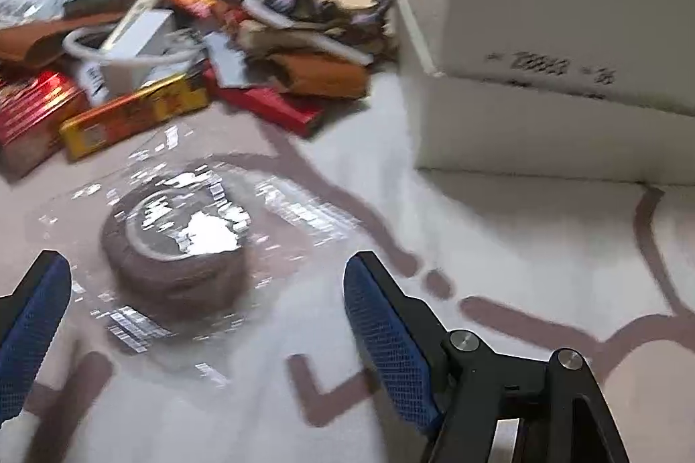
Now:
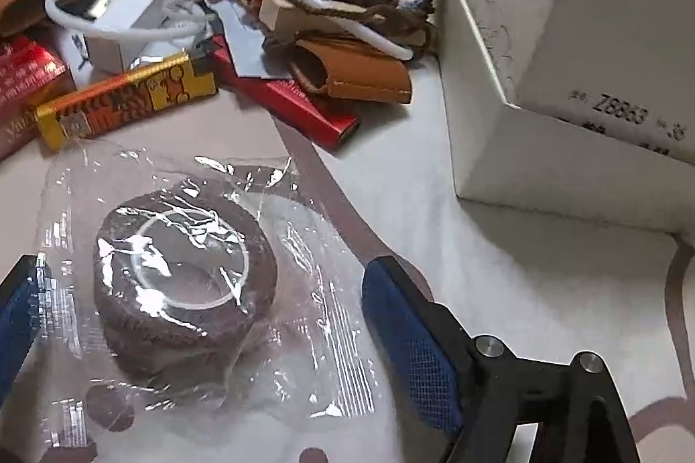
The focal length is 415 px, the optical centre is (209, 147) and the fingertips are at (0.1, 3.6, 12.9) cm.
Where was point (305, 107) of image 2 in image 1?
[279, 106]
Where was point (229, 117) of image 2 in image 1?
[218, 121]
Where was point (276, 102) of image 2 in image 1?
[255, 105]
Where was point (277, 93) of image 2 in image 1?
[255, 98]
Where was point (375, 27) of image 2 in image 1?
[335, 38]
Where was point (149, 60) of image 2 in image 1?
[152, 81]
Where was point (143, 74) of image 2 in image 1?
[147, 91]
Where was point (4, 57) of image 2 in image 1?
[31, 87]
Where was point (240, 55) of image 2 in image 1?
[226, 71]
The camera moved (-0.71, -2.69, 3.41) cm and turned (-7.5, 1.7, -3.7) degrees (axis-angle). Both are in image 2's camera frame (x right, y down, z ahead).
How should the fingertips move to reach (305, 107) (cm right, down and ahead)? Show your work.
Match in image 1: (279, 106)
Lens distortion: small
With the camera's turn undone = (279, 106) rotated by (7.5, -1.7, 3.7) degrees = (272, 55)
Shift in y = 55 - 107 = -52 px
Pixels from centre = 55 - 147 = -92 px
Depth = (focal length * move down - pixels from centre * move ahead) / shift = (415 * (-2.69) - (-92) * 3.41) / (-52) = (-1116.35 - (-313.72)) / (-52) = -802.63 / (-52) = 15.4 cm
Right of the camera = (x - centre x) * depth / focal length = (305 - 209) * 15.4 / 415 = 3.6 cm
Down from the camera = (y - centre y) * depth / focal length = (107 - 147) * 15.4 / 415 = -1.5 cm
From the fingertips = (right, down, depth) - fingertips = (3.6, -1.5, 15.4) - (0.1, 3.6, 12.9) = (3.5, -5.1, 2.5) cm
Is that point where the fingertips would close? no
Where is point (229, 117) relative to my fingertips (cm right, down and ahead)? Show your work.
Match in image 1: (218, 121)
Lens distortion: small
With the camera's turn undone = (218, 121) rotated by (7.5, -1.7, 3.7) degrees = (209, 66)
Shift in y = 66 - 117 = -51 px
Pixels from centre = 66 - 147 = -81 px
Depth = (focal length * move down - pixels from centre * move ahead) / shift = (415 * (-2.69) - (-81) * 3.41) / (-51) = (-1116.35 - (-276.21)) / (-51) = -840.14 / (-51) = 16.5 cm
Right of the camera = (x - centre x) * depth / focal length = (229 - 209) * 16.5 / 415 = 0.8 cm
Down from the camera = (y - centre y) * depth / focal length = (117 - 147) * 16.5 / 415 = -1.2 cm
From the fingertips = (right, down, depth) - fingertips = (0.8, -1.2, 16.5) - (0.1, 3.6, 12.9) = (0.7, -4.8, 3.6) cm
Is that point where the fingertips would close? no
